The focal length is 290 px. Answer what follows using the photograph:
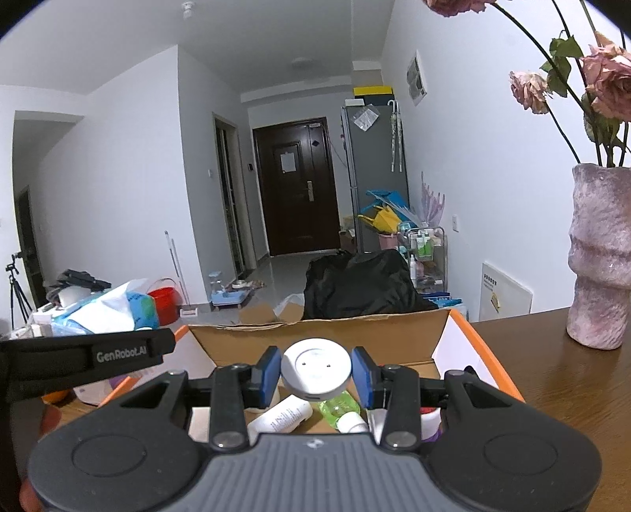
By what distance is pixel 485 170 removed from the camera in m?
1.04

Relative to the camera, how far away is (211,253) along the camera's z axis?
280.5cm

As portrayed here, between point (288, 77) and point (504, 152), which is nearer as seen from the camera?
point (504, 152)

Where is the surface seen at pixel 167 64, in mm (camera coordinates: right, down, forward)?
(-1423, -2098, 1917)

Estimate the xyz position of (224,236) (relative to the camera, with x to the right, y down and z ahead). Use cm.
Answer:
(-103.5, -54.4, 315.8)

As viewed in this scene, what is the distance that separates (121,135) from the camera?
214.1cm

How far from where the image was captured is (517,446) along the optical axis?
0.148ft

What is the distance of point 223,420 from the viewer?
2.51 inches

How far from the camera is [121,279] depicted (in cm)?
258.1

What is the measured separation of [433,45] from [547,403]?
5.895 ft

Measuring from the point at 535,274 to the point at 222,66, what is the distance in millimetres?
3697

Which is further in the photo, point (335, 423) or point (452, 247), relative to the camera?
point (452, 247)

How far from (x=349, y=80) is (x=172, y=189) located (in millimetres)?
3033

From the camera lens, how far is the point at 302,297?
2.25 m

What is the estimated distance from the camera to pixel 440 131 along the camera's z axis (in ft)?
4.79

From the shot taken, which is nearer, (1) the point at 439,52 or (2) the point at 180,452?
(2) the point at 180,452

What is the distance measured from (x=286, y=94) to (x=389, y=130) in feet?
7.21
